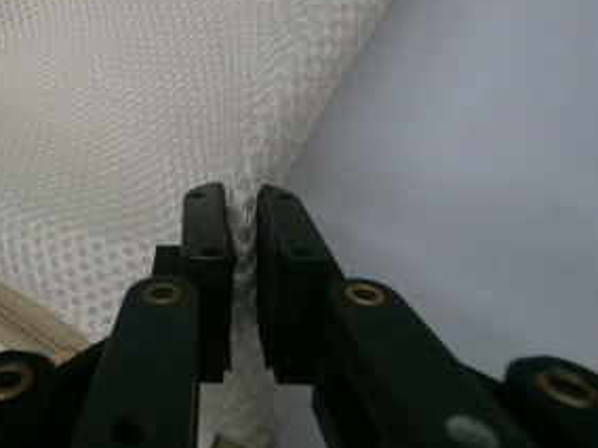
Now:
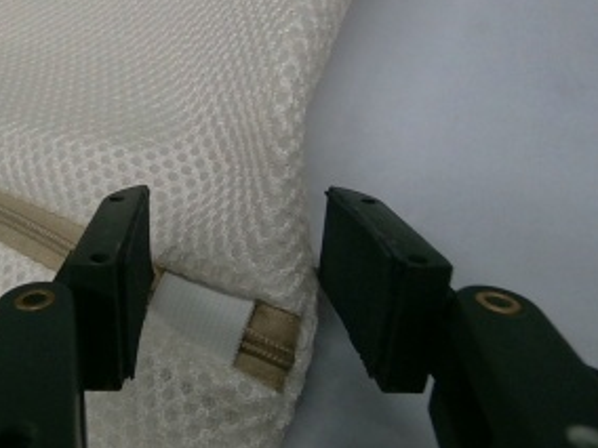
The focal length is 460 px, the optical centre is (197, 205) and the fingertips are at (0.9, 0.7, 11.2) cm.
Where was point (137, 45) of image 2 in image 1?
[129, 118]
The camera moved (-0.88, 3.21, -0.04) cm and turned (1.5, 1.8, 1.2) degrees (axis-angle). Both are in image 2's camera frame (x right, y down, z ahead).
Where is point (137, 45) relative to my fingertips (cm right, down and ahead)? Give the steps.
In image 1: (129, 118)
Lens distortion: small
Without the rotation = (129, 118) rotated by (-1.5, -1.8, -1.2) degrees = (113, 132)
Disparity in y = 132 - 45 = 87 px
Pixels from centre = 132 - 205 = -73 px
Depth = (focal length * move down - pixels from centre * move ahead) / disparity = (460 * 3.21 - (-73) * (-0.04)) / 87 = (1476.6 - 2.92) / 87 = 1473.68 / 87 = 16.9 cm
Right of the camera = (x - centre x) * depth / focal length = (137 - 197) * 16.9 / 460 = -2.2 cm
Down from the camera = (y - centre y) * depth / focal length = (45 - 205) * 16.9 / 460 = -5.9 cm
From the fingertips = (right, down, depth) - fingertips = (-2.2, -5.9, 16.9) - (0.9, 0.7, 11.2) = (-3.1, -6.6, 5.7) cm
Would closing now pinch that exact spot? no
